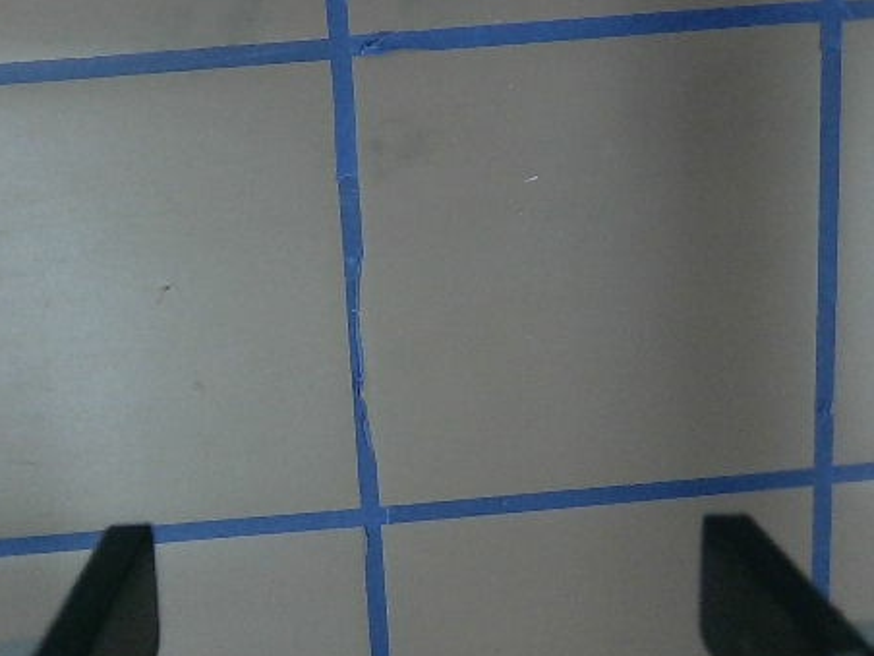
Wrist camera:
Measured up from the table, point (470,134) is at 0.0 cm.
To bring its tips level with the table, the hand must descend 28.4 cm.
